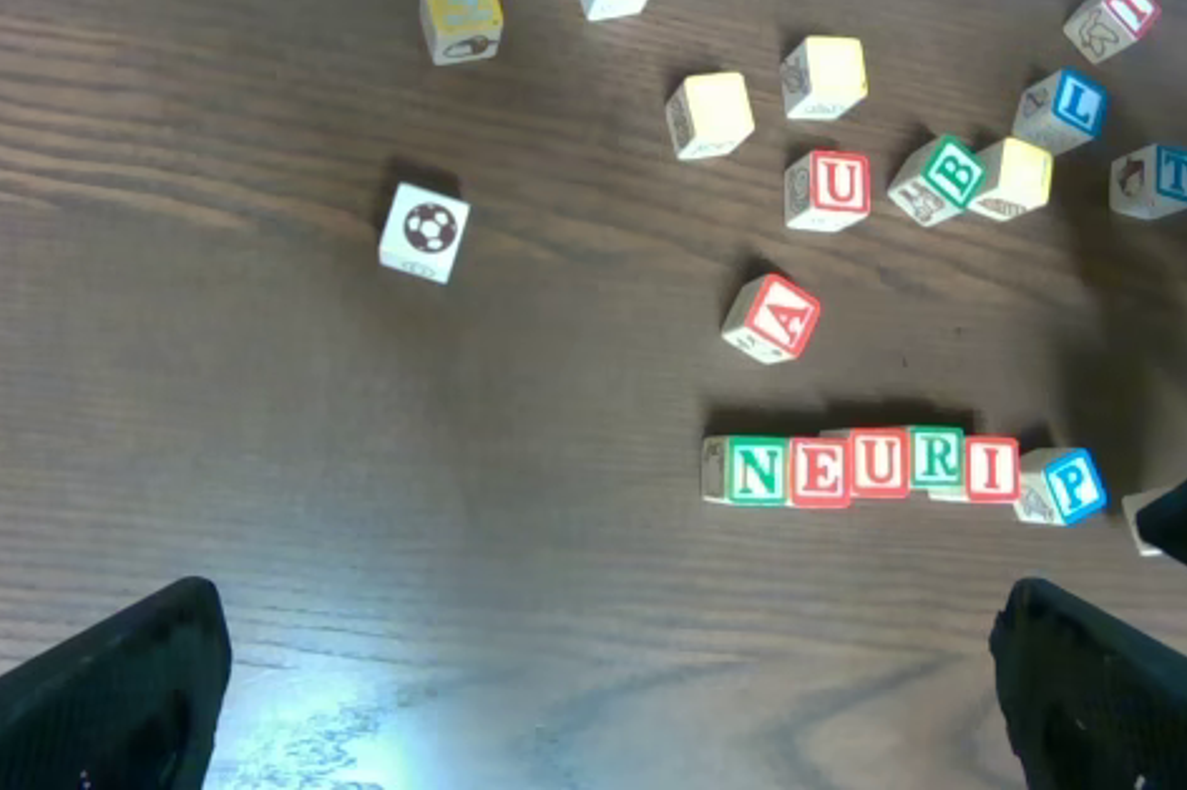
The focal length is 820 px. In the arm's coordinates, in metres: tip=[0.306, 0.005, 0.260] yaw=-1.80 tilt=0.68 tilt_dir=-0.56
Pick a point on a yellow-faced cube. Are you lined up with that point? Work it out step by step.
Yellow-faced cube: pixel (707, 109)
Where the gripper would land if it went straight down: (440, 524)
Offset right in the image ≈ 0.110 m
Offset up in the image ≈ 0.187 m
Image right, in the arm's axes = (cos(yaw), sin(yaw)) = (cos(-1.80), sin(-1.80)) = (-0.227, -0.974)
Image up, in the arm's axes = (-sin(yaw), cos(yaw)) = (0.974, -0.227)
Move = offset right × image right + offset up × image up = 0.110 × (-0.227, -0.974) + 0.187 × (0.974, -0.227) = (0.157, -0.150) m
Goal = tip + move = (0.306, 0.005) + (0.157, -0.150) = (0.463, -0.145) m
Length of the move = √(0.157² + (-0.150)²) = 0.217 m
Lined up (within 0.02 m)? 0.217 ≥ 0.02, so no
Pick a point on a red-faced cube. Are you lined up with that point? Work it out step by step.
Red-faced cube: pixel (831, 174)
Where the gripper would land if it went straight down: (440, 524)
Offset right in the image ≈ 0.174 m
Offset up in the image ≈ 0.163 m
Image right, in the arm's axes = (cos(yaw), sin(yaw)) = (cos(-1.80), sin(-1.80)) = (-0.227, -0.974)
Image up, in the arm's axes = (-sin(yaw), cos(yaw)) = (0.974, -0.227)
Move = offset right × image right + offset up × image up = 0.174 × (-0.227, -0.974) + 0.163 × (0.974, -0.227) = (0.119, -0.206) m
Goal = tip + move = (0.306, 0.005) + (0.119, -0.206) = (0.425, -0.201) m
Length of the move = √(0.119² + (-0.206)²) = 0.238 m
Lined up (within 0.02 m)? 0.238 ≥ 0.02, so no
